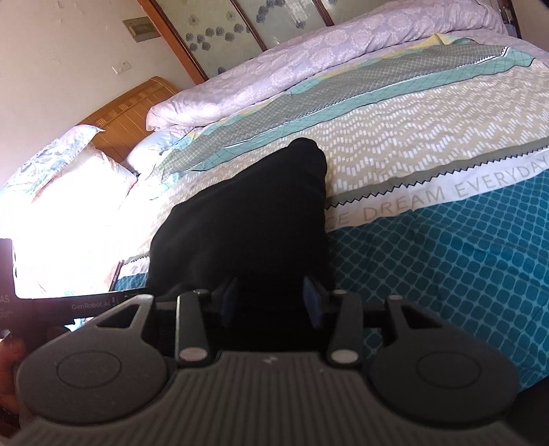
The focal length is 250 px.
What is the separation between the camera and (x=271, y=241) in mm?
191

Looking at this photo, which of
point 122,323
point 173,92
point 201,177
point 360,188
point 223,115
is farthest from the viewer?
point 173,92

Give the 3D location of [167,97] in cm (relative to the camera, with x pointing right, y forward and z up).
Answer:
(-77.8, 169.8, 94.5)

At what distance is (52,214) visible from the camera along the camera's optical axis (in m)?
0.68

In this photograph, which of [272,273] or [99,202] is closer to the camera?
[272,273]

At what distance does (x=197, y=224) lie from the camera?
228 mm

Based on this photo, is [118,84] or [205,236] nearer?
[205,236]

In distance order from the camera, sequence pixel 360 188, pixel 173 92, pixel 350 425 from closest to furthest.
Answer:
pixel 350 425 < pixel 360 188 < pixel 173 92

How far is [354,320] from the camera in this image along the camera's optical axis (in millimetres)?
72

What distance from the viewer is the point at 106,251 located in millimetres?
620

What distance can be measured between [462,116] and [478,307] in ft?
0.99

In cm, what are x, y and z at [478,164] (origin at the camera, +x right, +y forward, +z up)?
(23.1, 20.8, 6.1)

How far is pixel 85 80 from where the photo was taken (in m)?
1.19

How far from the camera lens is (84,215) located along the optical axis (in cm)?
77.1

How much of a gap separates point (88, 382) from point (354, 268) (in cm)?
20.7

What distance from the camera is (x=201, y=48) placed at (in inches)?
77.92

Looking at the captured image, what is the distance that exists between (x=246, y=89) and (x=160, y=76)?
4.367 feet

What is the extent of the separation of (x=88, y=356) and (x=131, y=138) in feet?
5.36

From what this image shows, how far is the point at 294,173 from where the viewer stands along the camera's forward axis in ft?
0.76

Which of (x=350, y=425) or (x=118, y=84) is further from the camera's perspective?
(x=118, y=84)

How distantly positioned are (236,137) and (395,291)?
614mm

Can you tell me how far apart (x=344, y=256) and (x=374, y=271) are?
37 mm

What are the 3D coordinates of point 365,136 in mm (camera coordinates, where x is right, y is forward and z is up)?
(152, 372, 134)
